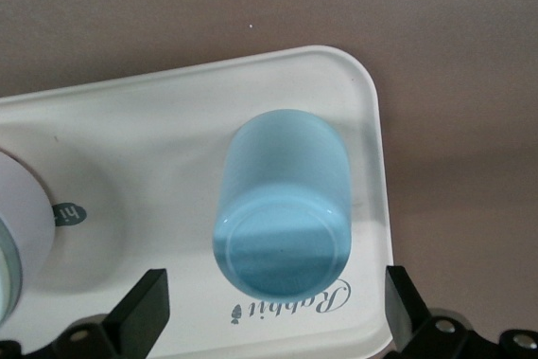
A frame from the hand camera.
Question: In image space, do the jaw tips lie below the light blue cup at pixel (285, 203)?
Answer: Yes.

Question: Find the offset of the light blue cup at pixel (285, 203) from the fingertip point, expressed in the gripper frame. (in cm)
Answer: Move 0.4cm right, 3.9cm up and 2.4cm back.

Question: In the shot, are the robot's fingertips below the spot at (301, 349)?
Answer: No.

